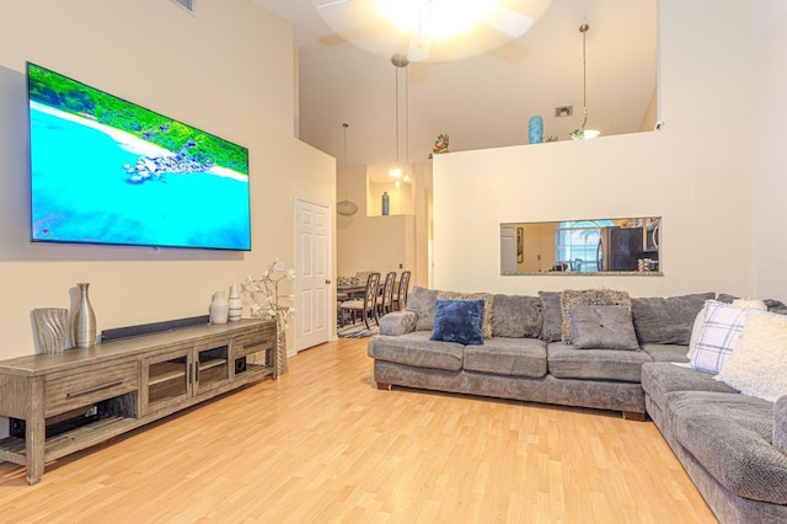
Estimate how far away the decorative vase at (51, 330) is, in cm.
241.2
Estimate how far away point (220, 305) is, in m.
3.580
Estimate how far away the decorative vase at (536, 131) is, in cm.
428.3
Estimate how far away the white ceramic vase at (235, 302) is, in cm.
375.1
